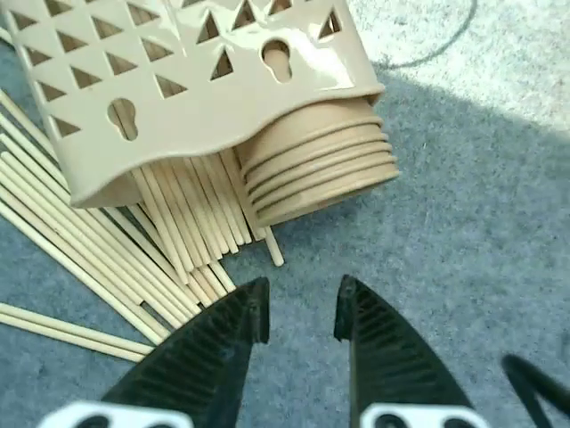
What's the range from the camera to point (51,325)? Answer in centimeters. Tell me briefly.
The photo places point (51,325) at a depth of 25.7 centimeters.
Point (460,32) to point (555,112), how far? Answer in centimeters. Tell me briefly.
Point (460,32) and point (555,112) sit about 7.4 centimeters from each other.
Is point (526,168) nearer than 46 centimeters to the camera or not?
yep
